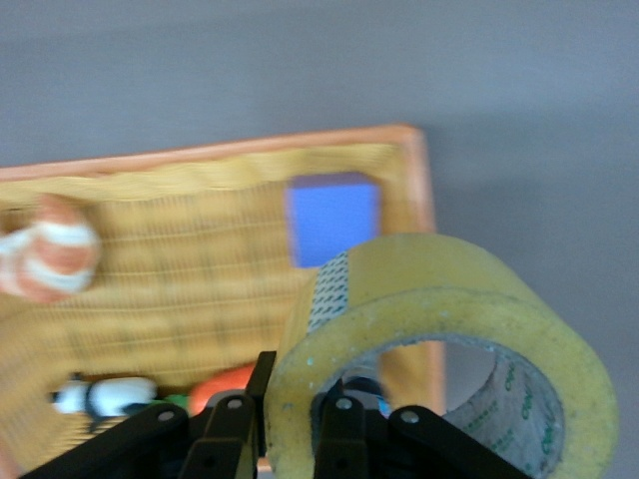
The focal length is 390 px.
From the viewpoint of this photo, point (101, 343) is 37 centimetres away.
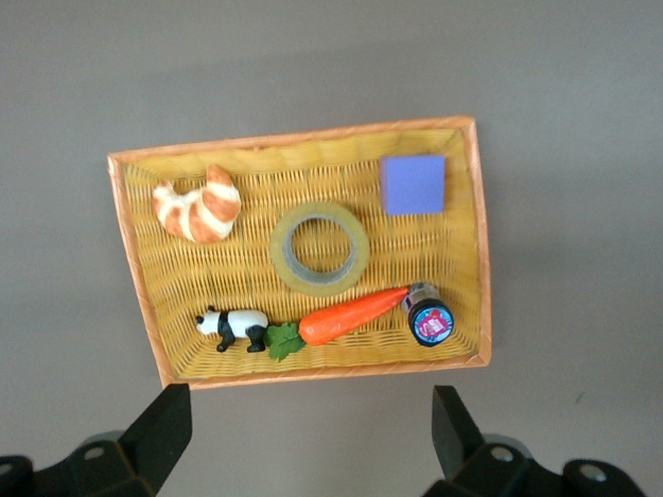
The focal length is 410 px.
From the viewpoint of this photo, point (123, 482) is 9 centimetres away.
